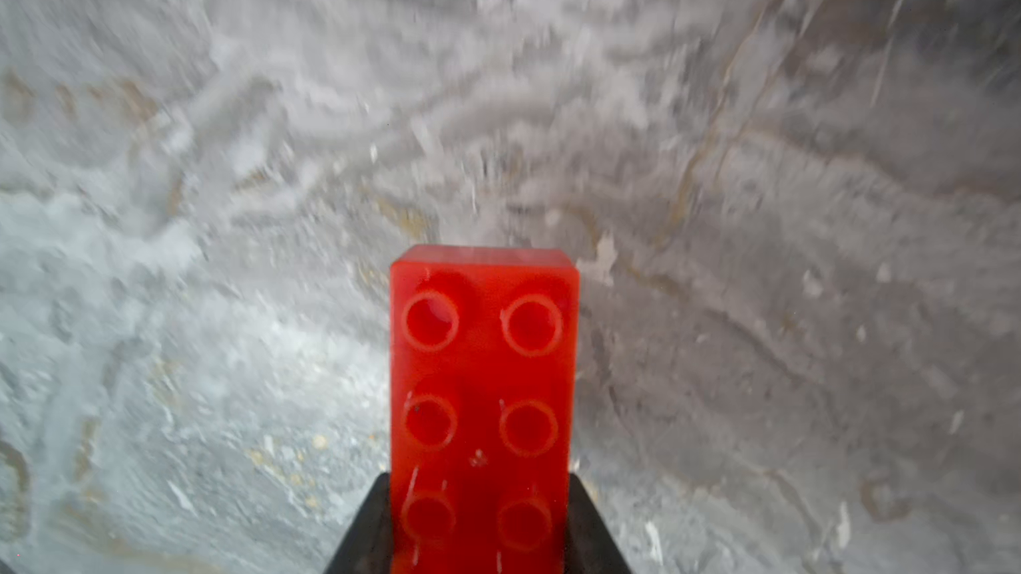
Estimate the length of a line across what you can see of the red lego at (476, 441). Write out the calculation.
Real size ≈ 3.0 cm
Endpoints: (391, 438), (568, 445)
Size in the image = sqrt((568 - 391)^2 + (445 - 438)^2) = 177 px
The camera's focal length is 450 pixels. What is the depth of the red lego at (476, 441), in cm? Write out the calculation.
Distance from the camera = focal length * real size / size in the image = 450 * 3.0 / 177 = 7.6 cm
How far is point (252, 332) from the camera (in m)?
0.148
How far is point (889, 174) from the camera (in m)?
0.125
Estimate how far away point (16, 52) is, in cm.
15.0
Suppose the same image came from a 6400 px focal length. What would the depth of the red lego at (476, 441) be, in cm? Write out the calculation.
Distance from the camera = focal length * real size / size in the image = 6400 * 3.0 / 177 = 108.5 cm
